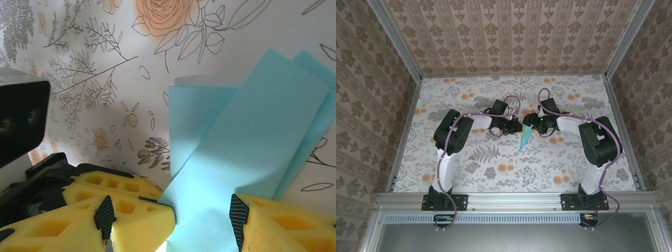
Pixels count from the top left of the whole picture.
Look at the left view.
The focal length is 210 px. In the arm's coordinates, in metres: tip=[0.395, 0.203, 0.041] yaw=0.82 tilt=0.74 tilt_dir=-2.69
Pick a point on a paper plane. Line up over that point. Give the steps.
Paper plane: at (246, 136)
Where the gripper would land: (195, 187)
Error right in the picture ≈ 0.025 m
Error up in the picture ≈ 0.032 m
Picture right, in the arm's axes = (cos(yaw), sin(yaw)) = (cos(0.82), sin(0.82)) = (0.682, 0.731)
Picture up, in the arm's axes = (-sin(yaw), cos(yaw)) = (-0.731, 0.682)
Move = error right · picture right + error up · picture up = 0.025 · (0.682, 0.731) + 0.032 · (-0.731, 0.682) = (-0.006, 0.040) m
New position = tip + move = (0.395, 0.203) + (-0.006, 0.040) = (0.389, 0.243) m
Length of the move = √((-0.006)² + 0.040²) = 0.040 m
Lined up to begin with (within 0.02 m)? 0.040 ≥ 0.02, so no
